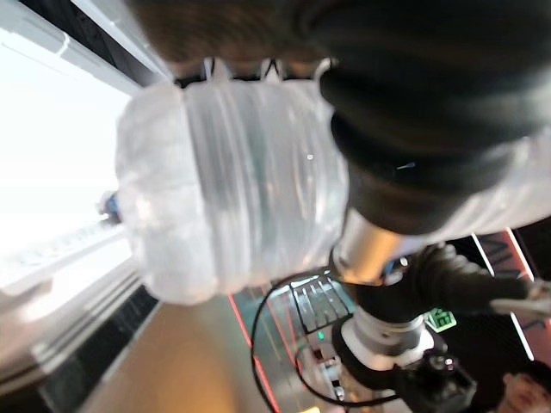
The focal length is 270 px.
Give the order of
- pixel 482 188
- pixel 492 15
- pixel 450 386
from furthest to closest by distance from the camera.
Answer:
pixel 450 386
pixel 482 188
pixel 492 15

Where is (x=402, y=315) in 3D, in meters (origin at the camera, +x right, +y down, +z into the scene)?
(0.112, 0.085, 0.248)

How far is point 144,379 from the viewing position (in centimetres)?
15.8

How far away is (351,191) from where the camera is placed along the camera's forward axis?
3.32 inches

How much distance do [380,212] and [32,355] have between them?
0.394 feet

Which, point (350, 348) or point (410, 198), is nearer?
point (410, 198)

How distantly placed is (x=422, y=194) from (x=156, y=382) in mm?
181

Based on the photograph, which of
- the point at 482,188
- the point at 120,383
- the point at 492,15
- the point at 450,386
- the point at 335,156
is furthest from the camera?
the point at 450,386

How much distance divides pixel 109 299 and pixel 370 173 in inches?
5.48

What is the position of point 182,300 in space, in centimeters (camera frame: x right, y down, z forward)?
(-4.3, 3.4, 11.8)

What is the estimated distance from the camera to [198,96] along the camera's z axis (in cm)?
10.1

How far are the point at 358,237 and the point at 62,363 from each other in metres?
0.107

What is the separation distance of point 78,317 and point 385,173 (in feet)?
0.427

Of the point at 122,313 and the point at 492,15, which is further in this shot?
the point at 122,313

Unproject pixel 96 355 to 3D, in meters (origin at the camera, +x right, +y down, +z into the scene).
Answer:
(-0.068, 0.049, 0.100)

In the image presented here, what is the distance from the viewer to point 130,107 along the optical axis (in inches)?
3.86

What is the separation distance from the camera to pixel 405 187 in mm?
65

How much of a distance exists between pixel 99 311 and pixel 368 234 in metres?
0.131

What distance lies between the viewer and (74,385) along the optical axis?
8.7 cm

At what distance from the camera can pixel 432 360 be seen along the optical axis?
0.771 ft

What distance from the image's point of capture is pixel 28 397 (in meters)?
0.076

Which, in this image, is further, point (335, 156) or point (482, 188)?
point (335, 156)

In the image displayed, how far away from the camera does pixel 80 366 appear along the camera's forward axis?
0.303 feet
